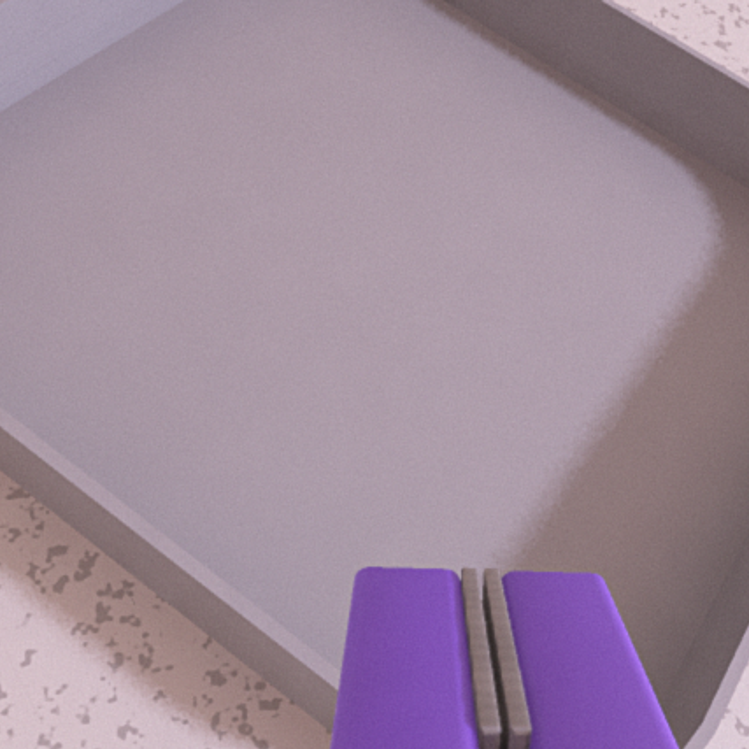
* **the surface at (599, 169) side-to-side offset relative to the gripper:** Right 5 cm
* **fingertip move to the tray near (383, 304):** Left 2 cm, up 2 cm, forward 14 cm
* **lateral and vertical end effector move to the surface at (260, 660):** Left 4 cm, down 4 cm
